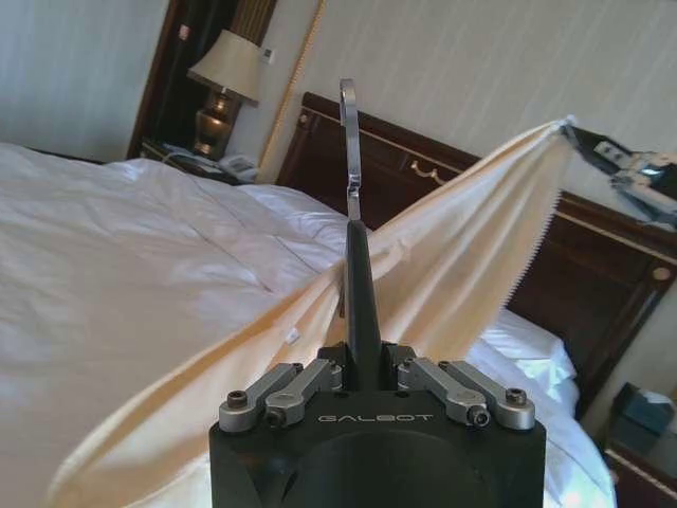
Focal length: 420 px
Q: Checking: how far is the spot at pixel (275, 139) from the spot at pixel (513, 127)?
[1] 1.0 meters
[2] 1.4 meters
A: 2
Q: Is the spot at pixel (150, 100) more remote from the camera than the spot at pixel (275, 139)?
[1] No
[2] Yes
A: 2
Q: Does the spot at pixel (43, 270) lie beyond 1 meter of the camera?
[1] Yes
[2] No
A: 2
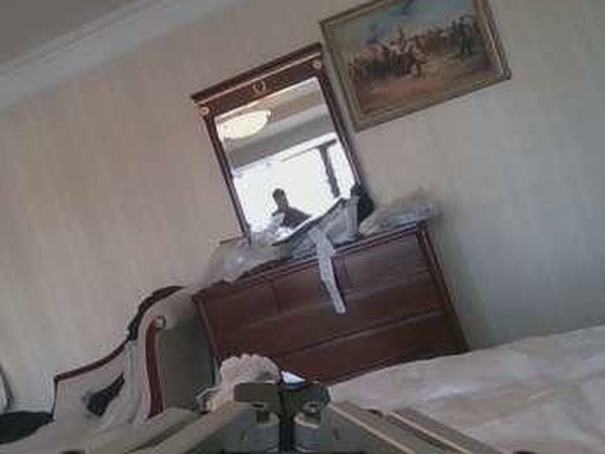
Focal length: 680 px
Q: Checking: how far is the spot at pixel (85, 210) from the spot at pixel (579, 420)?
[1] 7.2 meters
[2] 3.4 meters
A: 2
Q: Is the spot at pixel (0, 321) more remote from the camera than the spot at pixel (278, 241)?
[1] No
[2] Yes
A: 2
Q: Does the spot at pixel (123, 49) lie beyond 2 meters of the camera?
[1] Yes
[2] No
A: 1
